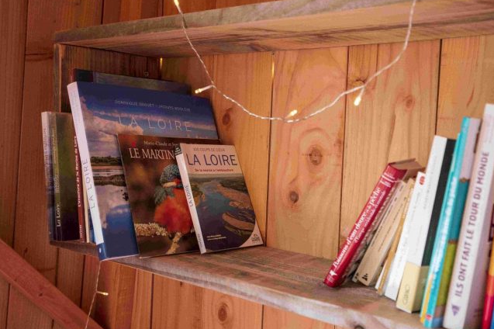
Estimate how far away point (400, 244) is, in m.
0.760
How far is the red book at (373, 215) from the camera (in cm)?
80.2
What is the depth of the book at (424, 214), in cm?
70.6
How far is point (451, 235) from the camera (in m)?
0.658
